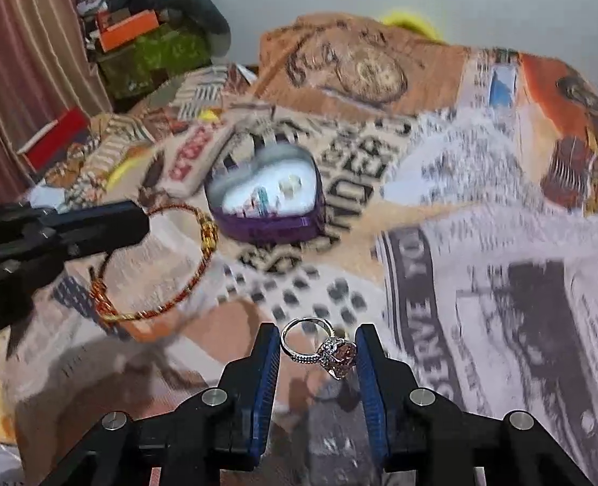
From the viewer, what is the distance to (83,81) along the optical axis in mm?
1337

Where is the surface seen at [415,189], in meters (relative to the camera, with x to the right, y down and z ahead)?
(0.103, -0.048, 0.281)

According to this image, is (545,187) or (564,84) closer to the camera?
(545,187)

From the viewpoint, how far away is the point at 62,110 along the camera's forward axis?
4.379ft

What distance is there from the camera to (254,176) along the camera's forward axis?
0.303 m

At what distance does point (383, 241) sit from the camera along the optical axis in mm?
214

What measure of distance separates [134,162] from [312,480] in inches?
17.10

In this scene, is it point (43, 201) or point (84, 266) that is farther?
point (43, 201)

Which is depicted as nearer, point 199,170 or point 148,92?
point 199,170

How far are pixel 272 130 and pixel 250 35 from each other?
141.3cm

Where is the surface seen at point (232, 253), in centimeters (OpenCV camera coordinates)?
(-5.6, 0.8, 27.3)

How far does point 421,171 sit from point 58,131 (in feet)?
4.027

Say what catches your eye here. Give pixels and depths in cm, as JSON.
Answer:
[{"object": "tin", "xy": [269, 223], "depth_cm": 25.8}, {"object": "pink stone", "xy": [344, 355], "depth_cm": 12.2}]

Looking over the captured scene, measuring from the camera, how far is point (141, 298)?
0.239m

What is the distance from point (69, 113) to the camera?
95.1cm

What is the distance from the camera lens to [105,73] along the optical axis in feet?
4.522

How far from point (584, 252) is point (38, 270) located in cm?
33.9

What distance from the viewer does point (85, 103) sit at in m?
1.400
